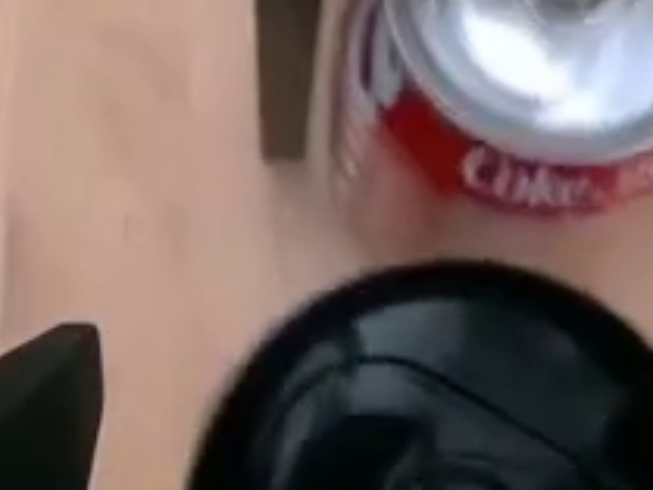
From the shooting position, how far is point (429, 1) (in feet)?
0.477

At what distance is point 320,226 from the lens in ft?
0.859

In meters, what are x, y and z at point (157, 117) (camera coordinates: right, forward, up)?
(-0.045, 0.265, 0.034)

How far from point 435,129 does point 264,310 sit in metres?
0.119

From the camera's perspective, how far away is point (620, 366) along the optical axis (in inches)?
4.14

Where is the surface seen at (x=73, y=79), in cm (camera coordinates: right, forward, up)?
(-6.7, 26.6, 4.4)

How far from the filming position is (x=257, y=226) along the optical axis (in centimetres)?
26.2

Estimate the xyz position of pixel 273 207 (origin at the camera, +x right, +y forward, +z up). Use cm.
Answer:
(-1.4, 26.2, 1.0)

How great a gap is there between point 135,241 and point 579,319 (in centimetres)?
17.1

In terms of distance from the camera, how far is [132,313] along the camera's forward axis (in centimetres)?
25.7

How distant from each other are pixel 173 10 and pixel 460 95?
0.146 m

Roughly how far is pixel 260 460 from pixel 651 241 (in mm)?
186

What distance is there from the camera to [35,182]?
0.262 metres

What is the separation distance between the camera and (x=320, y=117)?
26.2 centimetres

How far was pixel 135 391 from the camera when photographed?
0.254m

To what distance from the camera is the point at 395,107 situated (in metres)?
0.153
